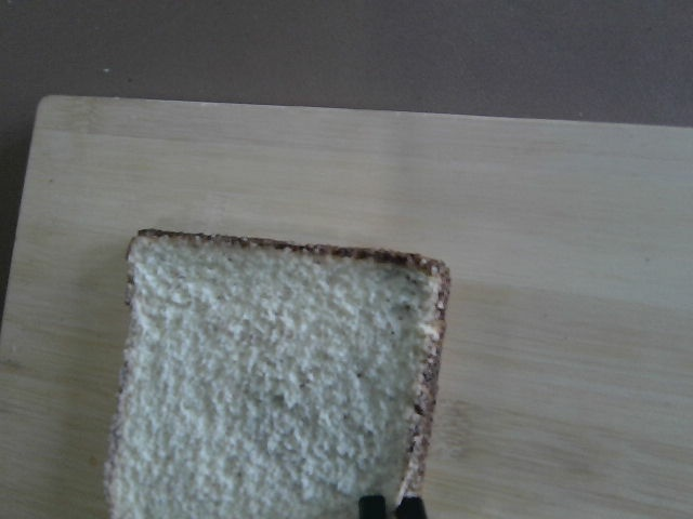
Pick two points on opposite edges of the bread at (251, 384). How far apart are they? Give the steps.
Actual span ≈ 9.4 cm
Edge pixels: (121, 372), (435, 401)
Apparent span = √((435 - 121)² + (401 - 372)²) = 315 px
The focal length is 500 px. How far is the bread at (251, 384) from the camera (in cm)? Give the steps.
Distance from the camera = focal length · actual span / apparent span = 500 · 9.4 / 315 = 14.9 cm
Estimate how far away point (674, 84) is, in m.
0.16
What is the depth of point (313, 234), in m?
0.18
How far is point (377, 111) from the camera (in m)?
0.18
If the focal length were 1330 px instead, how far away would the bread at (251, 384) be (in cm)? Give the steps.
Distance from the camera = focal length · actual span / apparent span = 1330 · 9.4 / 315 = 39.7 cm
